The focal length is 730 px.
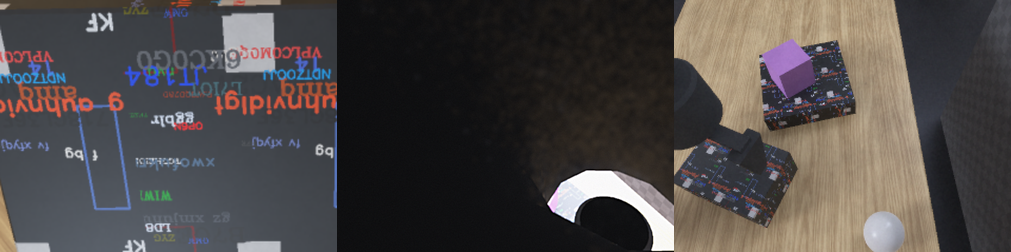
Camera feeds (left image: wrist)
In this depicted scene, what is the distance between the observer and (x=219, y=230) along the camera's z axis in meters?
0.165

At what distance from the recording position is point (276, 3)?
0.465 ft

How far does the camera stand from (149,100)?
153 mm

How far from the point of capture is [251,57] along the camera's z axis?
5.73 inches

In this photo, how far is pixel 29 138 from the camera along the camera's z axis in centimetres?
16.2

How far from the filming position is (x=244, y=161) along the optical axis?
0.513 feet

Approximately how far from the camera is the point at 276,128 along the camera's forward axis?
152 mm
